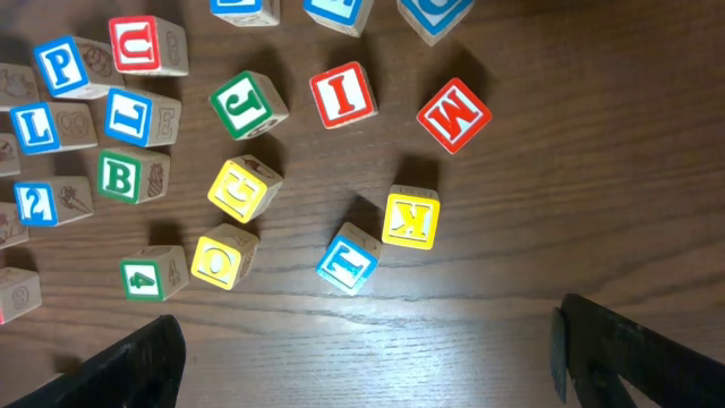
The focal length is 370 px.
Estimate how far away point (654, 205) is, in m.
0.22
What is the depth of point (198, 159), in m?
0.26
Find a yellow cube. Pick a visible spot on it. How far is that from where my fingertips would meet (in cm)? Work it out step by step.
Where the fingertips would meet: at (358, 337), depth ≈ 9.5 cm
Yellow cube: at (414, 204), depth ≈ 21.1 cm
Forward = object depth - fingertip depth = 21.1 - 9.5 = 11.6 cm
Right of the fingertips ≈ 3.2 cm
Down from the fingertips ≈ -3.3 cm
Total distance = sqrt(forward^2 + right^2 + down^2) = sqrt(11.6^2 + 3.2^2 + (-3.3)^2) = 12.5 cm
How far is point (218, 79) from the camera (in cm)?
24.2
